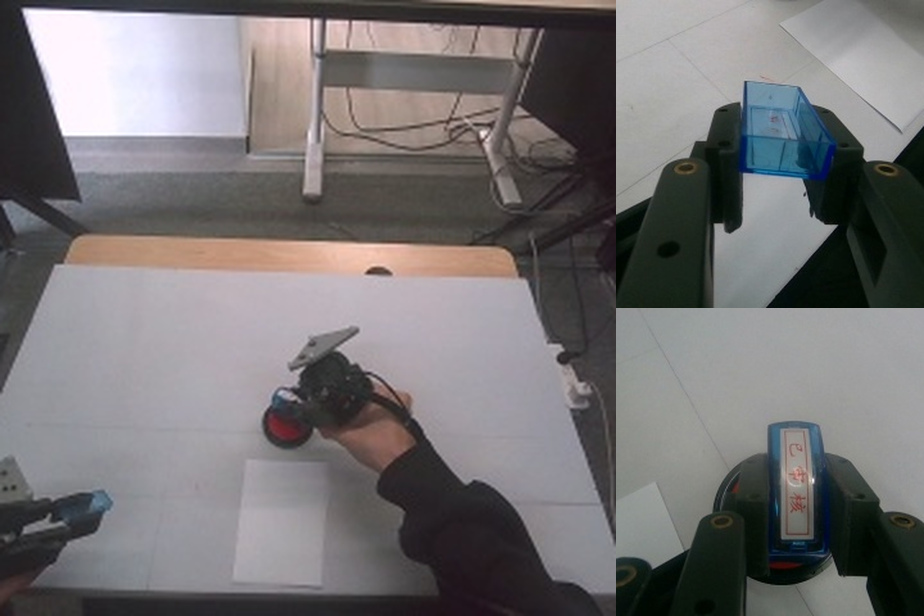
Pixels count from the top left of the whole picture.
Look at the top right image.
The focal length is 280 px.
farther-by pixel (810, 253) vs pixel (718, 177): 8.8 cm.
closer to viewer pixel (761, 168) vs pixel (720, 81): Pixel (761, 168).
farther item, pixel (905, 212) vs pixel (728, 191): Pixel (728, 191).
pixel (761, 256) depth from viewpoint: 16.8 cm.
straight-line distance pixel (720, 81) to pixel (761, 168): 14.9 cm.
